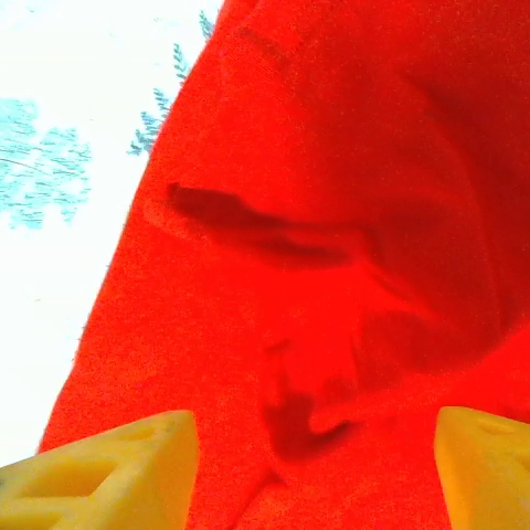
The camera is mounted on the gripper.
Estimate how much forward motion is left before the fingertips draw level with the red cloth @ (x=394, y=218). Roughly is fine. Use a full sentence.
Moving straight along its axis, the tool tip reaches the level of the red cloth @ (x=394, y=218) after 7 centimetres.
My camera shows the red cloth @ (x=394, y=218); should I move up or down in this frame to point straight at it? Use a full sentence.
To line up on the red cloth @ (x=394, y=218), the camera view shows the gripper should go up.
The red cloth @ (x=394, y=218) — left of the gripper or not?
No.
